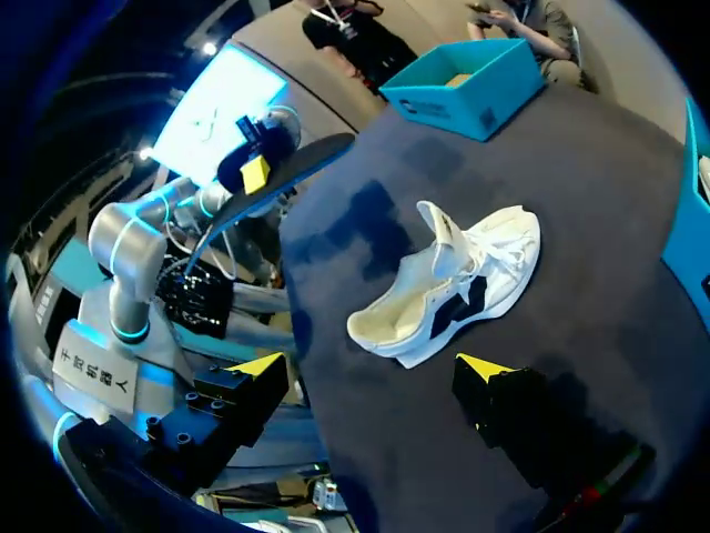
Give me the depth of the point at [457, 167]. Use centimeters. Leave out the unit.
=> 42.7
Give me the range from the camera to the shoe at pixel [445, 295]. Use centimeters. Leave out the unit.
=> 23.9
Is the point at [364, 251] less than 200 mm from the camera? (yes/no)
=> no
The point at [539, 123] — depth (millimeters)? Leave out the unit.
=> 313
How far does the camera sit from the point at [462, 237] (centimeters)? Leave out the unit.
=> 22.8
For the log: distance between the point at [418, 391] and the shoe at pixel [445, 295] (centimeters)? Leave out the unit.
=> 16.5
